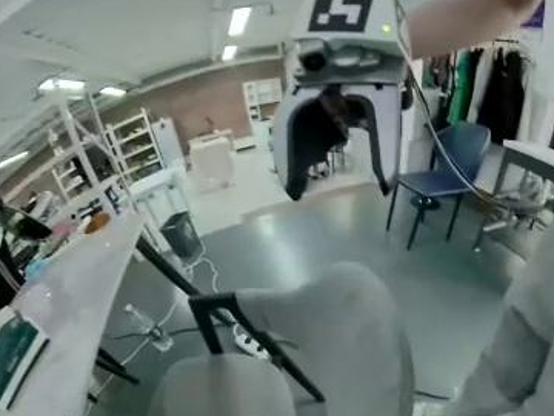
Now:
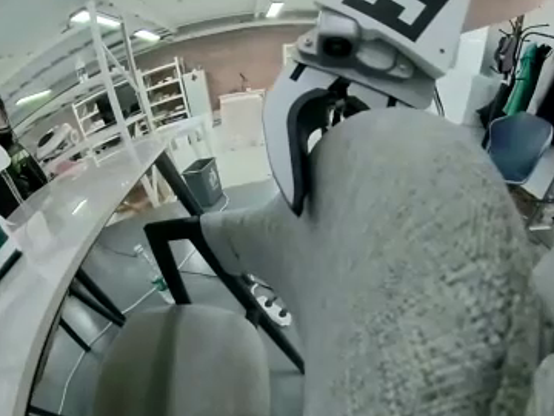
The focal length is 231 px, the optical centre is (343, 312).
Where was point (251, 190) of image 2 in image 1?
[225, 235]
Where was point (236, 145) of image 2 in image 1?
[210, 188]
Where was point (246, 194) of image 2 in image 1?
[221, 240]
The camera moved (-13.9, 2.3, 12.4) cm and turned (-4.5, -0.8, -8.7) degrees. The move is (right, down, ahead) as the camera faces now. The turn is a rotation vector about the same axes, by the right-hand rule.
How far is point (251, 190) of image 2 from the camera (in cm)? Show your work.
Match in image 1: (225, 235)
Lens distortion: too large to triangulate
Depth by eye: about 165.7 cm
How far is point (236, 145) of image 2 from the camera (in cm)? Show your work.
Match in image 1: (210, 188)
Lens distortion: too large to triangulate
Depth by eye: about 327.2 cm
